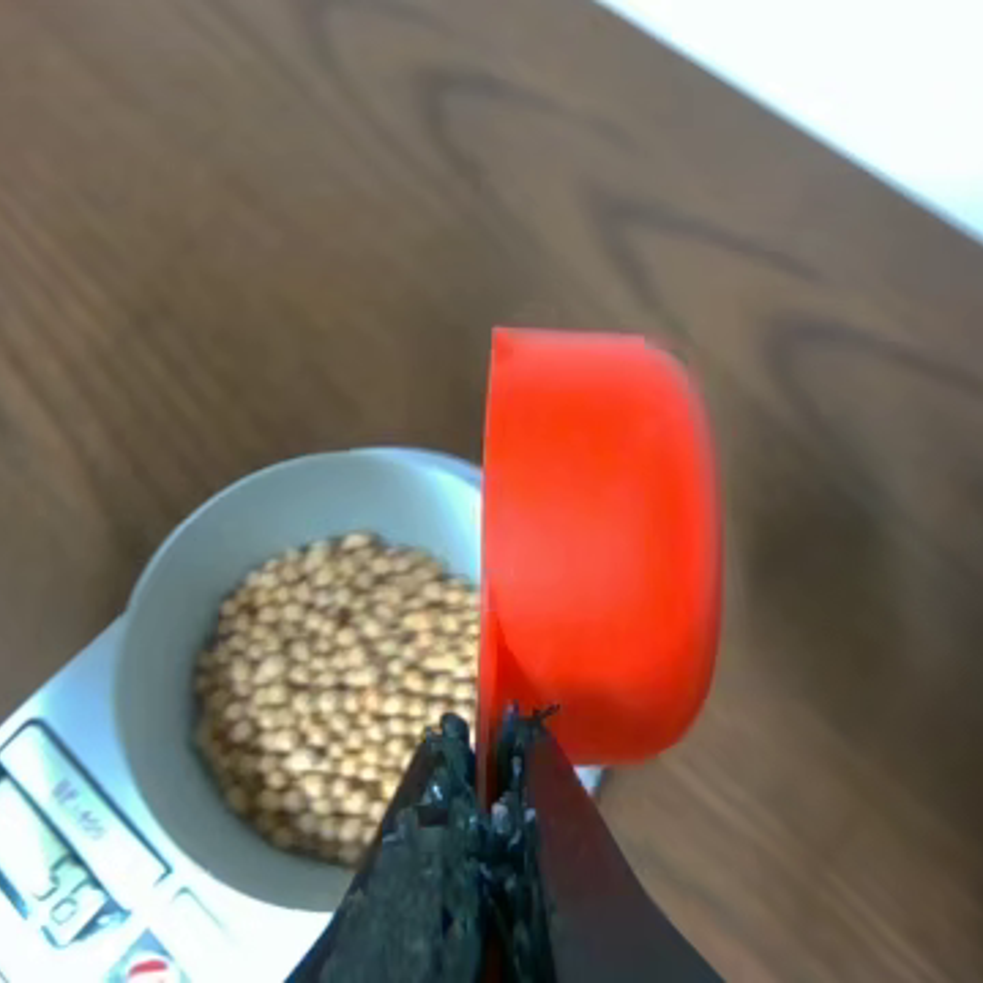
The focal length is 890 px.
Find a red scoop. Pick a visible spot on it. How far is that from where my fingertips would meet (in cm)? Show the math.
Where the fingertips would meet: at (458, 812), depth ≈ 9.5 cm
Red scoop: at (599, 487), depth ≈ 10.8 cm
Forward = object depth − fingertip depth = 10.8 − 9.5 = 1.3 cm
Right of the fingertips ≈ 1.7 cm
Down from the fingertips ≈ -3.5 cm
Distance = √(forward² + right² + down²) = √(1.3² + 1.7² + (-3.5)²) = 4.1 cm
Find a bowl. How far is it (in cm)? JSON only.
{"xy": [400, 492], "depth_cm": 25.9}
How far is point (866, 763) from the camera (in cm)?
30.3
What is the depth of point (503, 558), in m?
0.10
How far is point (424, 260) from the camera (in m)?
0.38
